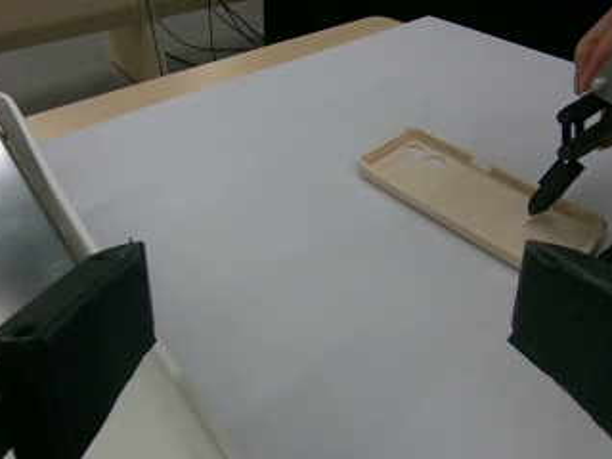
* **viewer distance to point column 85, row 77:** 191.4 cm.
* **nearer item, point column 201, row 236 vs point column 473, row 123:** Point column 201, row 236.
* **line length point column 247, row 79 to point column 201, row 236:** 24.5 cm.
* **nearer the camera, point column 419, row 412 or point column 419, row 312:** Point column 419, row 412.
